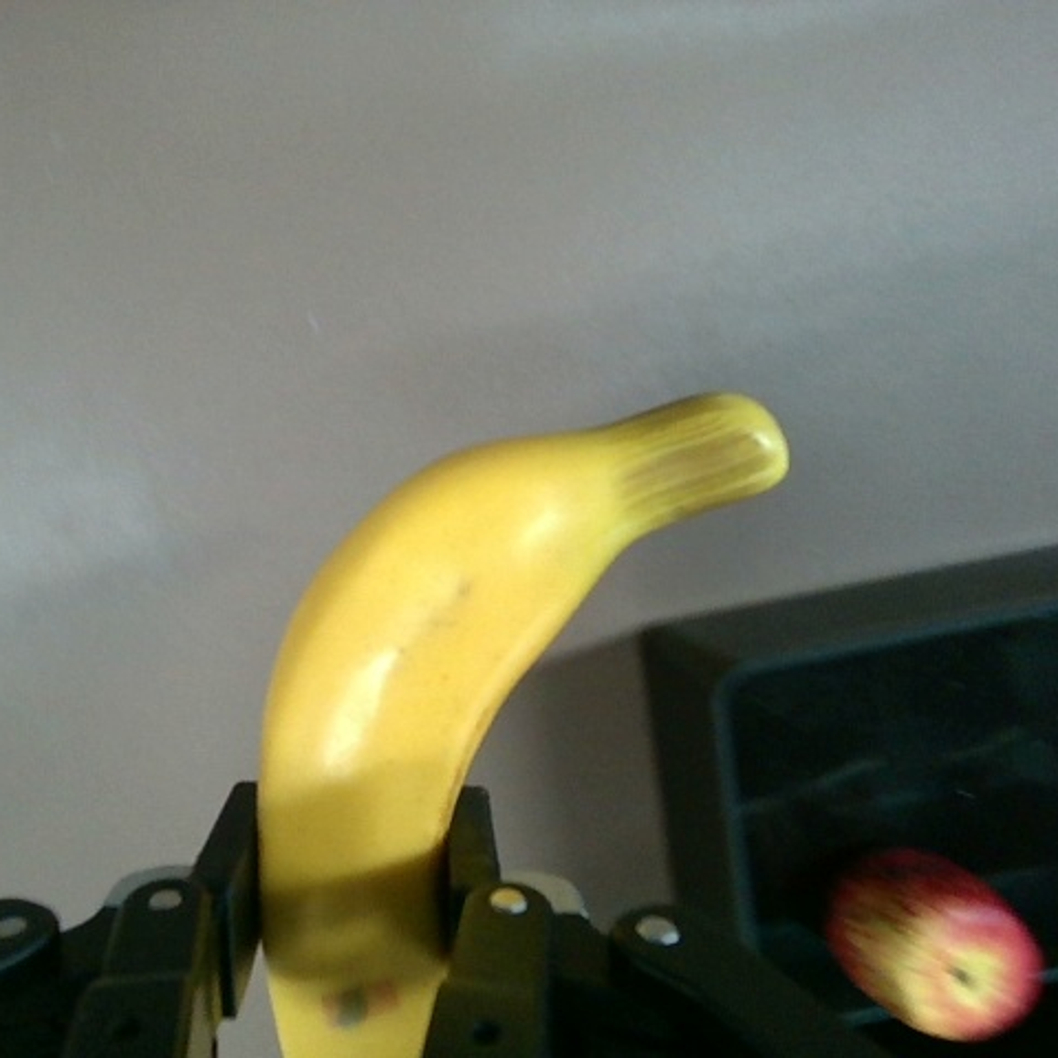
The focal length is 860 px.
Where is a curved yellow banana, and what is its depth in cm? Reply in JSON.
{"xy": [430, 611], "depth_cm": 13.0}
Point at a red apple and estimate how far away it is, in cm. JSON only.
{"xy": [929, 942], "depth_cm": 35.6}
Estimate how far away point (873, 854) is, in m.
0.405
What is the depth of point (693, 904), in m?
0.378
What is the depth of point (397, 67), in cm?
35.7
